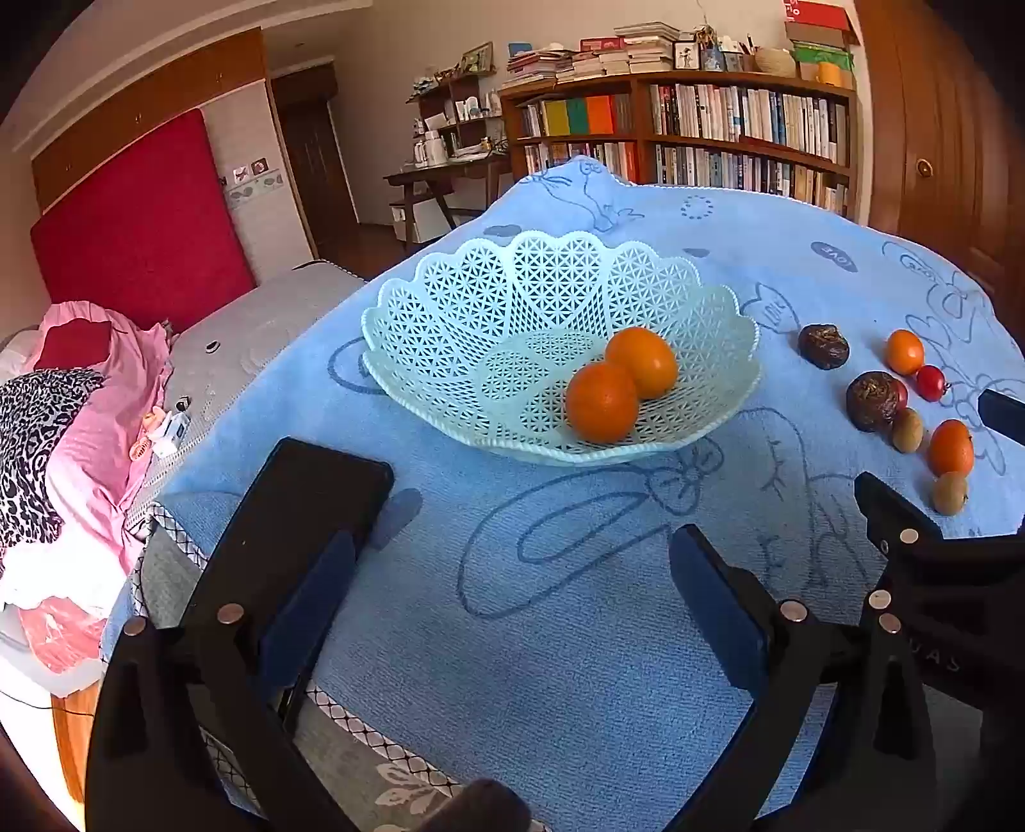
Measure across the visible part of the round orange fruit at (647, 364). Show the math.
Physical size ~ 4.2 cm
Edges: (619, 332), (670, 389)
Size in the image = sqrt((670 - 619)**2 + (389 - 332)**2) = 76 px
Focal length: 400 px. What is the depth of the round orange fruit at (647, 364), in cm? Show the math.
Distance from the camera = focal length * physical size / size in the image = 400 * 4.2 / 76 = 22.1 cm
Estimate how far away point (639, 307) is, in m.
0.262
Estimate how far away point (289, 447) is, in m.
0.196
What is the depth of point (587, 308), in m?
0.278
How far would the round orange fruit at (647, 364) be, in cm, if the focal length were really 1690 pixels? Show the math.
Distance from the camera = focal length * physical size / size in the image = 1690 * 4.2 / 76 = 93.4 cm
